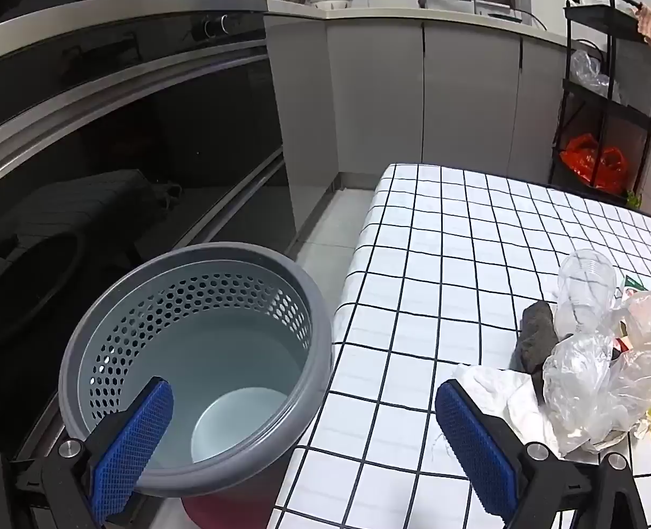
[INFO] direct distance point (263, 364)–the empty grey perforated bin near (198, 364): 9.5 cm
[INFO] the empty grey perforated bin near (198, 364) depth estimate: 42.9 cm
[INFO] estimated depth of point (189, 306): 38.9 cm
